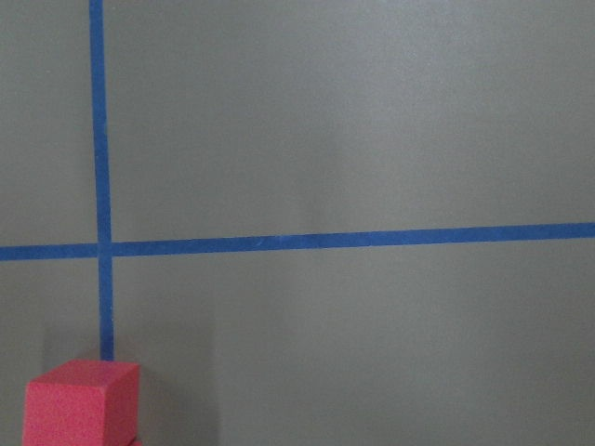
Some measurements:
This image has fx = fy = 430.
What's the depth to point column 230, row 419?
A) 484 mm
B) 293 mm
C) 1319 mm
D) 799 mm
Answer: B) 293 mm
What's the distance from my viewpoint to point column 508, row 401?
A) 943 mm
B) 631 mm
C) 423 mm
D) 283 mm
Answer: D) 283 mm
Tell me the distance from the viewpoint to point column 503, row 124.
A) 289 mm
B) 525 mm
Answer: A) 289 mm
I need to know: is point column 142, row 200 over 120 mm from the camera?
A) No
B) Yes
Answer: B) Yes
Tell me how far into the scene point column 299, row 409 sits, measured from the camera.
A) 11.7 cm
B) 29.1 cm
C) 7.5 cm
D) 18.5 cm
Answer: B) 29.1 cm
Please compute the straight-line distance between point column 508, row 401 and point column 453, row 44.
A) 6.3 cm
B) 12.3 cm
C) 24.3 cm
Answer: C) 24.3 cm
